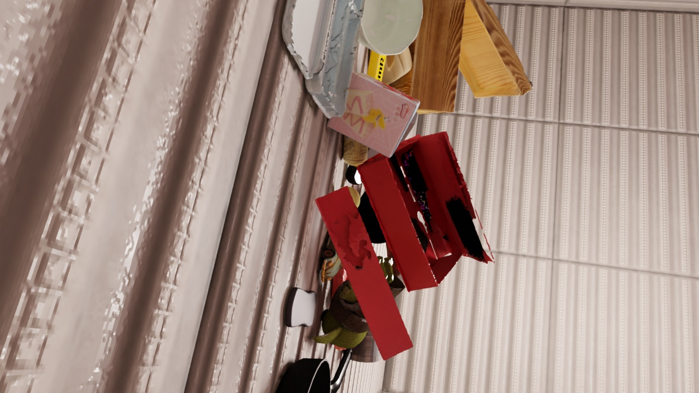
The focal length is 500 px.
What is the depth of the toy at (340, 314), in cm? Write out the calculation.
Endpoints: (391, 258), (323, 344)
Actual span ≈ 16.6 cm
Apparent span = √((391 − 323)² + (344 − 258)²) = 110 px
Distance from the camera = focal length × actual span / apparent span = 500 × 16.6 / 110 = 75.5 cm
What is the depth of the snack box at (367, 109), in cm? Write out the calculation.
Endpoints: (346, 95), (409, 126)
Actual span ≈ 9.4 cm
Apparent span = √((409 − 346)² + (126 − 95)²) = 70 px
Distance from the camera = focal length × actual span / apparent span = 500 × 9.4 / 70 = 67.1 cm
